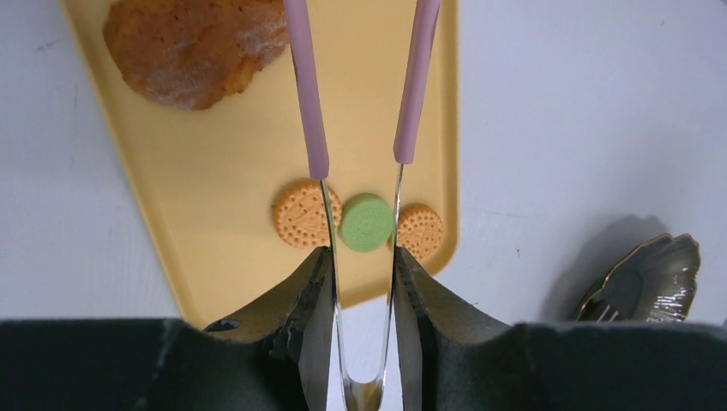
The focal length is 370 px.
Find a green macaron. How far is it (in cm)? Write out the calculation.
Pixel: (367, 223)
Edges: (366, 193), (366, 252)
Size in pixels = 252 − 193 = 59 px
True size ≈ 4.6 cm
Distance = focal length × true size ÷ size in pixels = 370 × 4.6 ÷ 59 = 28.8 cm
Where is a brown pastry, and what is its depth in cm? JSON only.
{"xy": [190, 46], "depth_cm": 18.7}
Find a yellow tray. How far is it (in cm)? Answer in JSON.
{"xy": [210, 160], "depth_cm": 22.9}
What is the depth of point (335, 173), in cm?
26.7
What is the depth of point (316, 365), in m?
0.092
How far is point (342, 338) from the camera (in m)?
0.326
